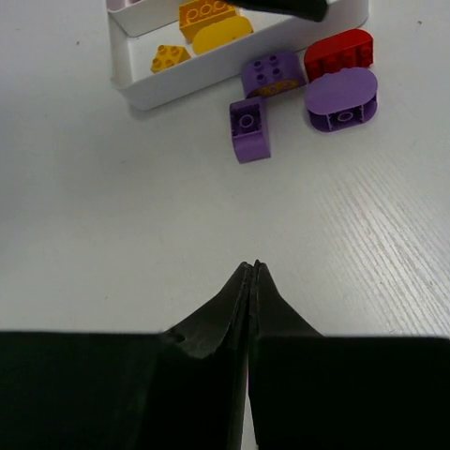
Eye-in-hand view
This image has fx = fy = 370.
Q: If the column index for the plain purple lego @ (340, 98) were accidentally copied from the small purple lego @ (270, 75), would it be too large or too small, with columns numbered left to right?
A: Too small
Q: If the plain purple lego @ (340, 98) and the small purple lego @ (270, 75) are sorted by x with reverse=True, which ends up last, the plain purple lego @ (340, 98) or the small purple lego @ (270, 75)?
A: The small purple lego
